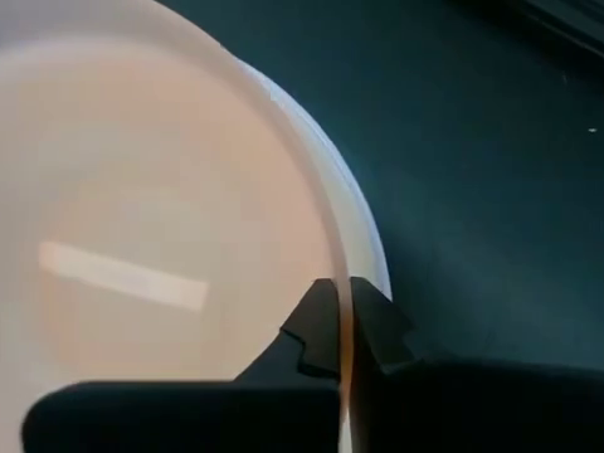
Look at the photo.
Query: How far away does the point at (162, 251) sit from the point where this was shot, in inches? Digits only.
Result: 5.7
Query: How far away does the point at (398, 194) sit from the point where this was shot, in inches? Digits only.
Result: 8.5
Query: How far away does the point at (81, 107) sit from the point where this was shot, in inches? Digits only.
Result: 5.6
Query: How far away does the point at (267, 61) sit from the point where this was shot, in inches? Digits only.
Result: 8.8
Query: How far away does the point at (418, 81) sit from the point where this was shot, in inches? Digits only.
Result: 8.5
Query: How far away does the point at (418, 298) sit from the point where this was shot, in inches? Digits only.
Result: 8.4
